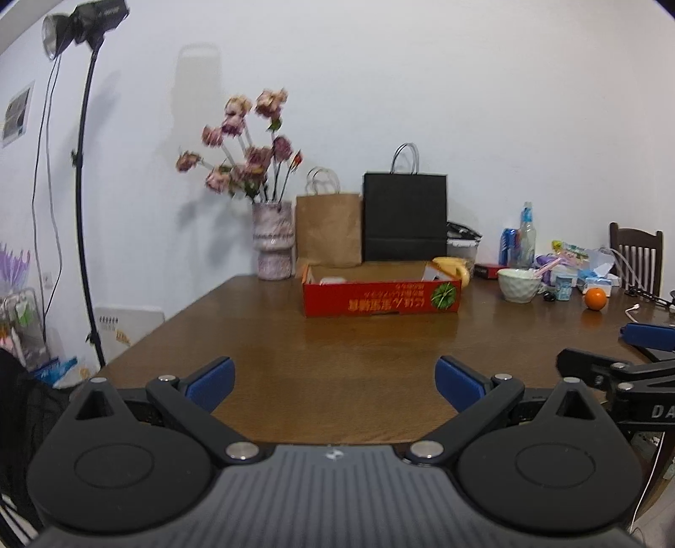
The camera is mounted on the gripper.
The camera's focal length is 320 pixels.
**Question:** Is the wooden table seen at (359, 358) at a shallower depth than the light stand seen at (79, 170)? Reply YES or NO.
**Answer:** YES

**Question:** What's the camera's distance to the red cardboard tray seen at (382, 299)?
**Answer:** 24.5 inches

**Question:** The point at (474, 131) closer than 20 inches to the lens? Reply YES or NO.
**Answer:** NO

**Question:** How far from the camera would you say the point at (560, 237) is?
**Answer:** 39.5 inches

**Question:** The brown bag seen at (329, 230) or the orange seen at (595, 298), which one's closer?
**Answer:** The orange

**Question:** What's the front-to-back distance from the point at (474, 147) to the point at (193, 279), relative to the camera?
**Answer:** 5.7 inches

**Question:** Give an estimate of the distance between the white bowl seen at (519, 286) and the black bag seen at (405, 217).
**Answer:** 15.4 inches

